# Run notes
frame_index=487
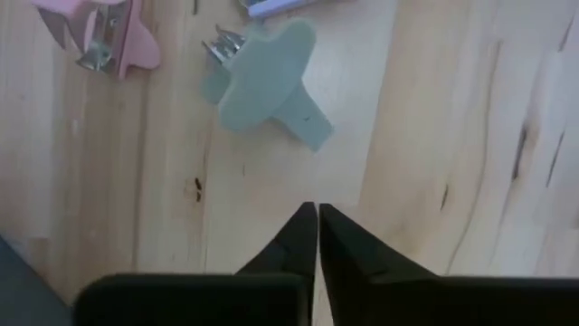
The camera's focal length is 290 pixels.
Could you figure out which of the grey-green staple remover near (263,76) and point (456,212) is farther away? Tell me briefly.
Point (456,212) is more distant.
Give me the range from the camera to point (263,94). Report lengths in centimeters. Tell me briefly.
Looks like 12.0cm.
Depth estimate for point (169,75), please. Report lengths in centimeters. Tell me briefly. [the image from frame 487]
11.8cm from the camera.
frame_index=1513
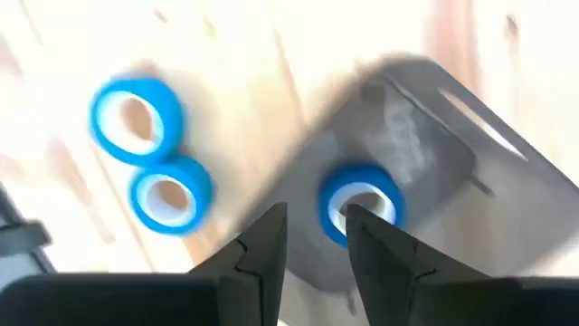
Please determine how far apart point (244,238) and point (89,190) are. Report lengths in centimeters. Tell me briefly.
approx 24.0cm
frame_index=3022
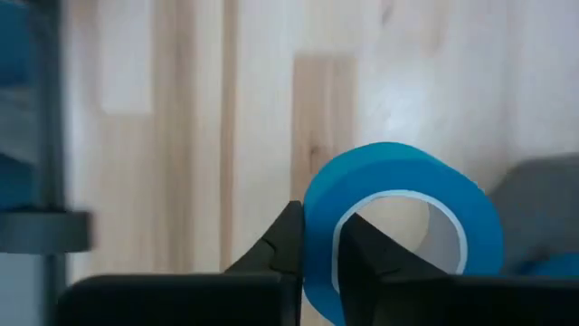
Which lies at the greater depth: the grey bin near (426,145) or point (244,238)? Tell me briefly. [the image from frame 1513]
The grey bin near (426,145) is the farther one.
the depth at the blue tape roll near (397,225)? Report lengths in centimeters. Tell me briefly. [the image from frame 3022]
The blue tape roll near (397,225) sits about 17.5cm away.
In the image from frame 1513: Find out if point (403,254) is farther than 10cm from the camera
No
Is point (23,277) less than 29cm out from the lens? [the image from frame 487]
Yes
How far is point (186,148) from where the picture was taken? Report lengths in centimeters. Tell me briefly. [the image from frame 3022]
About 17.4cm.
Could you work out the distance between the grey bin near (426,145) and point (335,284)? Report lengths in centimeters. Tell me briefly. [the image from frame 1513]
About 14.4cm.
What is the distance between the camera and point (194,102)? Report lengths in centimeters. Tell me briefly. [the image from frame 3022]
17.2cm from the camera.
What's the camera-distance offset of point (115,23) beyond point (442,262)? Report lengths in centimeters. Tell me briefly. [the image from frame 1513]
Roughly 14.1cm farther from the camera.
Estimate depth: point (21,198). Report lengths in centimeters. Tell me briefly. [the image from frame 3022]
About 17.7cm.
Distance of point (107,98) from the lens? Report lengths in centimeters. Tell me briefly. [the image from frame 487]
About 11.6cm from the camera.
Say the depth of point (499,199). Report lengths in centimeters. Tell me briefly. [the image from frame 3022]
I'd say 17.1cm.
